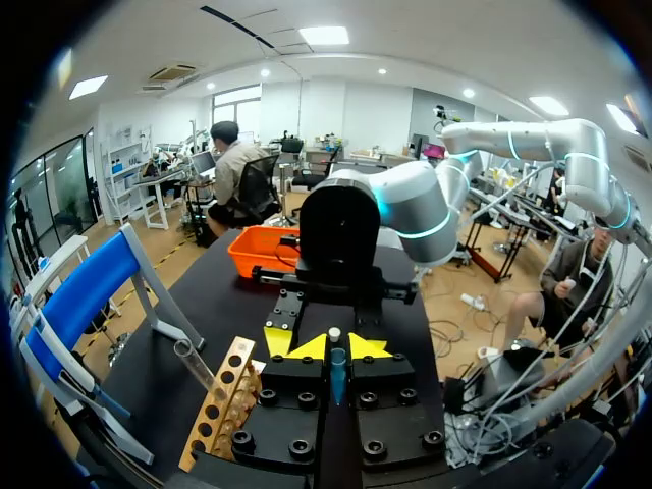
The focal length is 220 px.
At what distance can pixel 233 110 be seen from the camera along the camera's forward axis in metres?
4.473

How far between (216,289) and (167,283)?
160.3 cm

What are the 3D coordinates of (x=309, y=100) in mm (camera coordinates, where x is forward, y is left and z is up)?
(4037, 643, 3582)

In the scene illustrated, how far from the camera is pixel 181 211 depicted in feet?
9.432

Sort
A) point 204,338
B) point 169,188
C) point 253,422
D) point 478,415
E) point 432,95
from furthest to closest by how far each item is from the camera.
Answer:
1. point 432,95
2. point 169,188
3. point 478,415
4. point 204,338
5. point 253,422

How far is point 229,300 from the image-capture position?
48.1 cm

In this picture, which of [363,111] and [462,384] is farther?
[363,111]

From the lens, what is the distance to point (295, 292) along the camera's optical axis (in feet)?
0.619

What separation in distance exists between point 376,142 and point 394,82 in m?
1.592

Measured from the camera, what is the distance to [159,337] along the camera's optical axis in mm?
343

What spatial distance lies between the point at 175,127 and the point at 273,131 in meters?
2.591

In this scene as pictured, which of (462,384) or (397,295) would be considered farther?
(462,384)

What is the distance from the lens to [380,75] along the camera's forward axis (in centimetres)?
328.9

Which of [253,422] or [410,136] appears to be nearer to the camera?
[253,422]

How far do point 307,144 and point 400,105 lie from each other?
2.413 metres

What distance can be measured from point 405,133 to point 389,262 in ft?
16.001

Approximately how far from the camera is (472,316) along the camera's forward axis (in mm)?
1491

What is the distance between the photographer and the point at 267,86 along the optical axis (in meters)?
3.937

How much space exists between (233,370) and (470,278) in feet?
7.381

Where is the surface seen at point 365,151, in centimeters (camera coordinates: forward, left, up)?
(354.2, -50.4, 186.4)

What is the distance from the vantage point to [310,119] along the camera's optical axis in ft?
14.116

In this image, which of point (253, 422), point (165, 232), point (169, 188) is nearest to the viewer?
point (253, 422)

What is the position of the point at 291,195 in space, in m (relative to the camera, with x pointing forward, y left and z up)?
(3.536, 0.768, 1.027)
